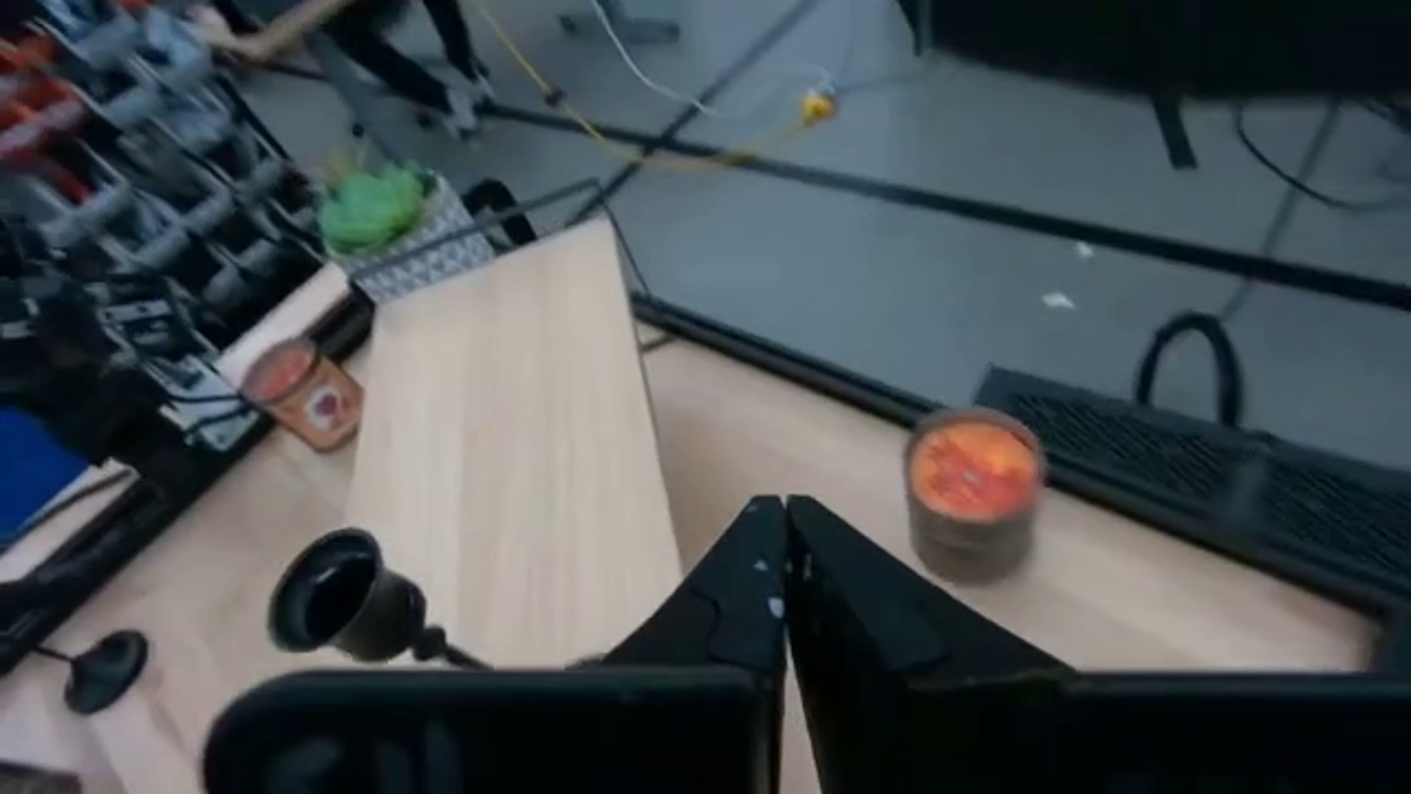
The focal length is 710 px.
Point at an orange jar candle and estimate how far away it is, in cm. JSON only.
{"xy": [973, 451], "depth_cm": 42.1}
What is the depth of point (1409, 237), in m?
1.466
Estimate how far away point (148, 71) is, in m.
1.768
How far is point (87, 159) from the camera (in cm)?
177.9
